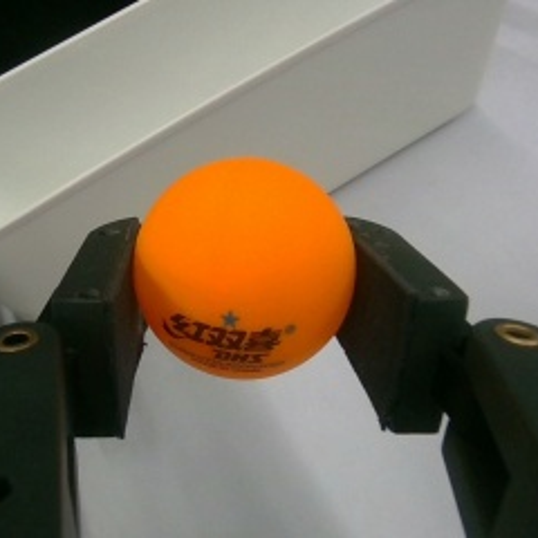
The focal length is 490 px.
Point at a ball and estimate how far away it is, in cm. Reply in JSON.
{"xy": [245, 254], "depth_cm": 8.3}
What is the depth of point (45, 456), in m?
0.053
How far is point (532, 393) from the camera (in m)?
0.060
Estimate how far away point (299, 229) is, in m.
0.087
